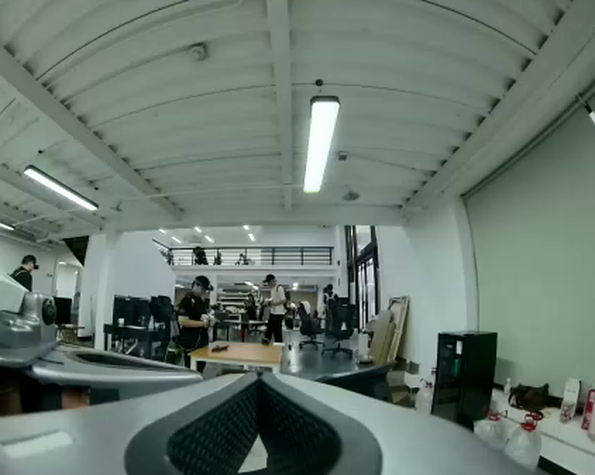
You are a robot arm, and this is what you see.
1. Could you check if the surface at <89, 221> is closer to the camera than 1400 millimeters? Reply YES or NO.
NO
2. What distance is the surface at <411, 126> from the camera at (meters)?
1.961 meters
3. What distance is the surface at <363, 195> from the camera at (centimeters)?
329.6 centimeters
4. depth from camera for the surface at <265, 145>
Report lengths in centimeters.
222.5 centimeters
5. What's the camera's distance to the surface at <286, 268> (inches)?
247.6 inches
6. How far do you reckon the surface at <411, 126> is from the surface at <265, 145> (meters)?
1.479 meters
